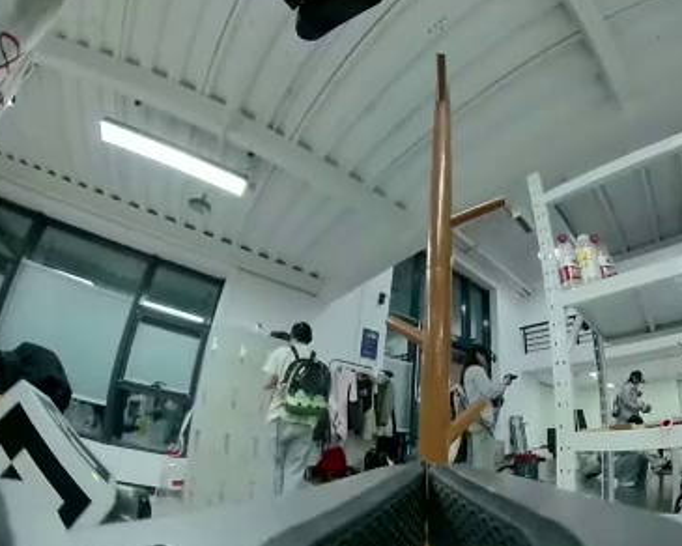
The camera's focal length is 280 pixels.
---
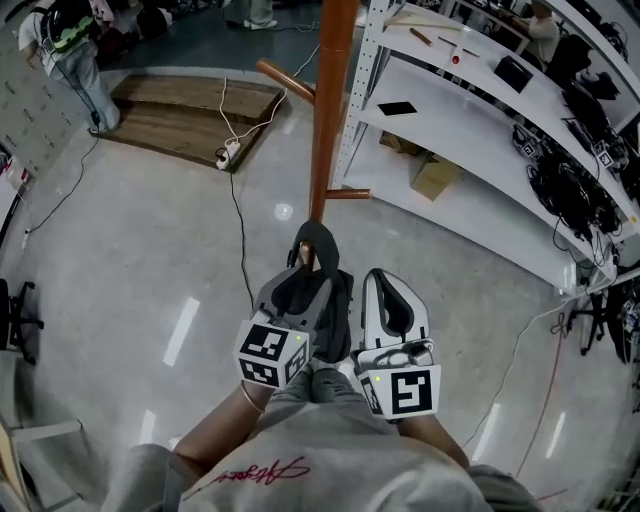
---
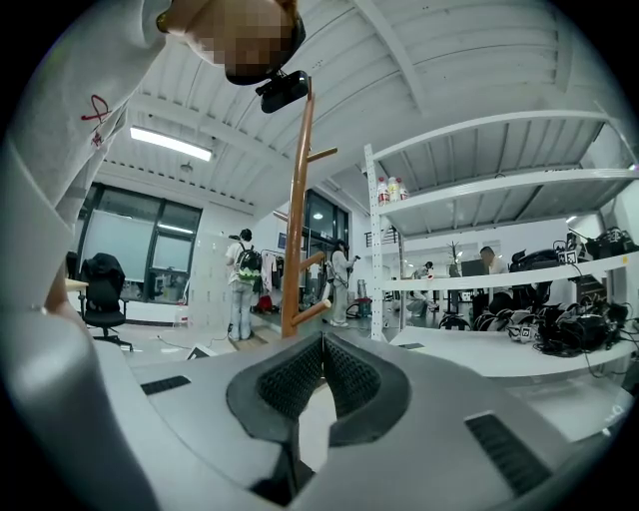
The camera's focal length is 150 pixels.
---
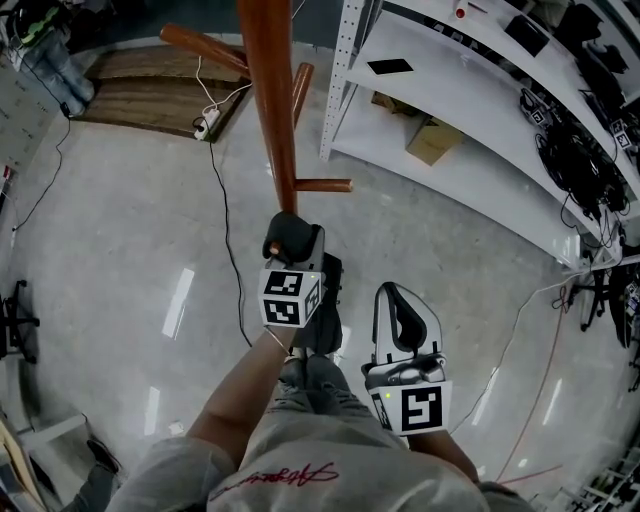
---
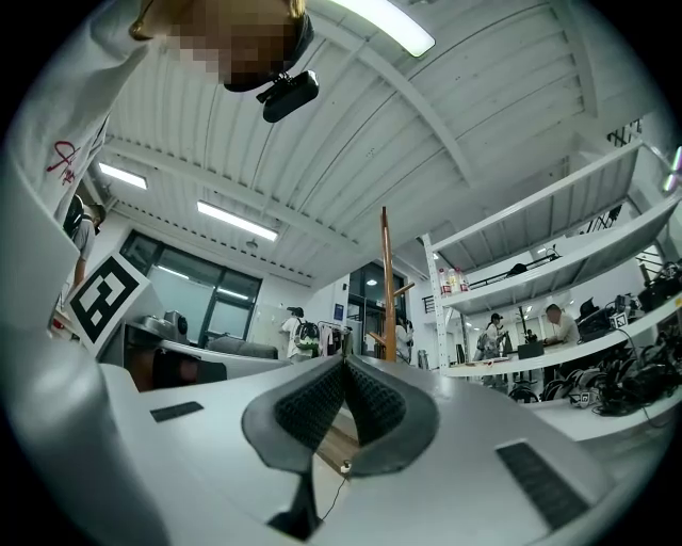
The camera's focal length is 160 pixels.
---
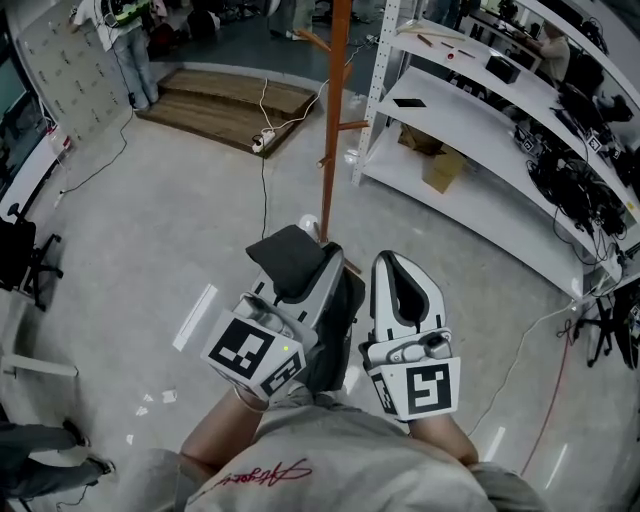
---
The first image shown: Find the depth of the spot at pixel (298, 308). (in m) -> 3.82 meters
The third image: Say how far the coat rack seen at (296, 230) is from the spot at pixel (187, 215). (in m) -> 3.90 meters
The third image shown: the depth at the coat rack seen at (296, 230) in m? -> 0.30 meters
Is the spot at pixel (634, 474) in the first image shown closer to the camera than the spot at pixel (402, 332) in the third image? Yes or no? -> no
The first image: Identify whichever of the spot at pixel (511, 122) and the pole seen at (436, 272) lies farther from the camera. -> the spot at pixel (511, 122)
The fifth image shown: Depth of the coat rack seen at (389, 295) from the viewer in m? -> 0.54 meters
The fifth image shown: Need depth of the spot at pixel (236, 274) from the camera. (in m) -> 3.43 meters
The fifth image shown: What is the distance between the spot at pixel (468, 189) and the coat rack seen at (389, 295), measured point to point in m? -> 1.82 meters
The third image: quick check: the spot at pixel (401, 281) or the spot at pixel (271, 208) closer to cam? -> the spot at pixel (401, 281)
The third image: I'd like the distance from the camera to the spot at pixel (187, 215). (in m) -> 2.66 meters
